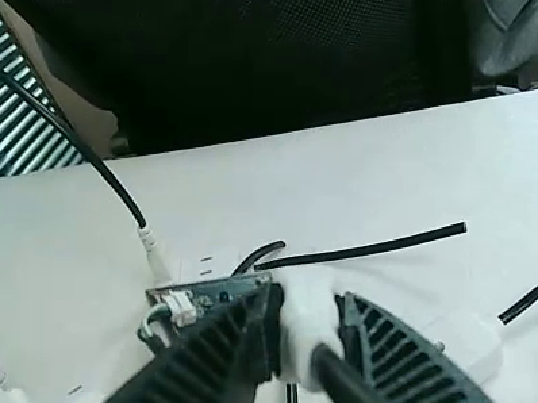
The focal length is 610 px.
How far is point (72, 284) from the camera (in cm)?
41.4
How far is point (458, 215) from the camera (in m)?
0.364
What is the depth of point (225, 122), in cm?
63.0
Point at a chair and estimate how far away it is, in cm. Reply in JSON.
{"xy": [222, 16], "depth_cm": 53.1}
